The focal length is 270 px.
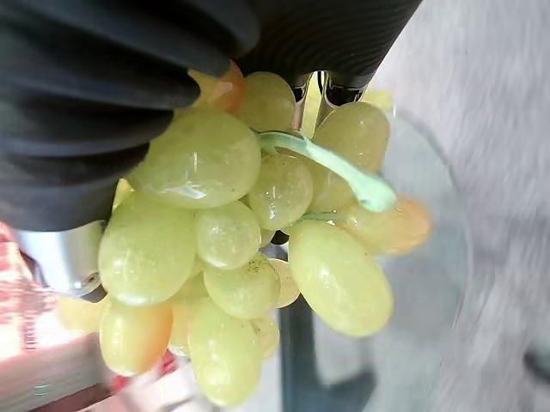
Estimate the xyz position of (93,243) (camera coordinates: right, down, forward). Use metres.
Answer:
(-0.046, 0.006, 0.074)

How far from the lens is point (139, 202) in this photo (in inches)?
2.99

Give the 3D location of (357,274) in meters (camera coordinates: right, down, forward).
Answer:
(0.031, 0.017, 0.088)

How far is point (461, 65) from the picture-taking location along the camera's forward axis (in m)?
0.625

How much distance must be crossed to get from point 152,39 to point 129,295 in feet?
0.199

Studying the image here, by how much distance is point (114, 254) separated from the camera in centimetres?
7.1

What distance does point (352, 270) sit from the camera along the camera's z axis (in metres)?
0.088

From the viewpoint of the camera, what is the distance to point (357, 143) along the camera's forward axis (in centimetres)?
9.4

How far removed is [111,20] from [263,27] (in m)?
0.041

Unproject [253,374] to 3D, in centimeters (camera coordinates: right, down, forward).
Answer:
(-0.3, 5.5, 9.8)

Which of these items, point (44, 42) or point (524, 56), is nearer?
point (44, 42)

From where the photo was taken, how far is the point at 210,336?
96 mm

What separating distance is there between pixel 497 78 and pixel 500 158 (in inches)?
6.77

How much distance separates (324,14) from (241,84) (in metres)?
0.029

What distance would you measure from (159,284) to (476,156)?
0.783m

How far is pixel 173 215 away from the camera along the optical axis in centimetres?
7.7

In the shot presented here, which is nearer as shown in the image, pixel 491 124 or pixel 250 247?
pixel 250 247

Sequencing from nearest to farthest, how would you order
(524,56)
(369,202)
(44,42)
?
(44,42)
(369,202)
(524,56)

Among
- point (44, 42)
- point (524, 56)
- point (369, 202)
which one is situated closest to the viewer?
point (44, 42)

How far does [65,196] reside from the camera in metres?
0.058

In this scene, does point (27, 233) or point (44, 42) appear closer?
point (44, 42)

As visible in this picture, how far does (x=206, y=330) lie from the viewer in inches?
3.81

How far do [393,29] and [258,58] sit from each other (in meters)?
0.040
